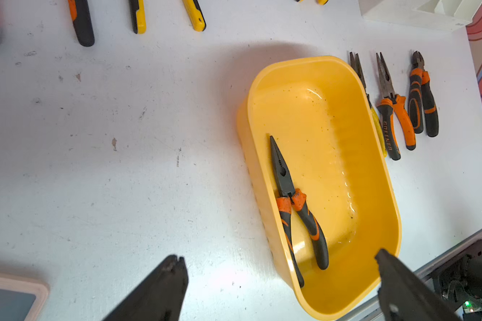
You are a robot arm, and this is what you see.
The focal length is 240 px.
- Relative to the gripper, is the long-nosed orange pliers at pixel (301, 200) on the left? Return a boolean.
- False
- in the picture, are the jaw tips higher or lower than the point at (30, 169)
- Lower.
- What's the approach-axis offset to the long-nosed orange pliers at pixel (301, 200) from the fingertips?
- Approximately 15.6 cm.
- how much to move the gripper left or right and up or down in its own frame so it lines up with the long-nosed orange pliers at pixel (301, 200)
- 2.7 cm right, then 10.6 cm down.
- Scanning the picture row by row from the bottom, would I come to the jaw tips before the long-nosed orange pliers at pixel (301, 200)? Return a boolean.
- True.
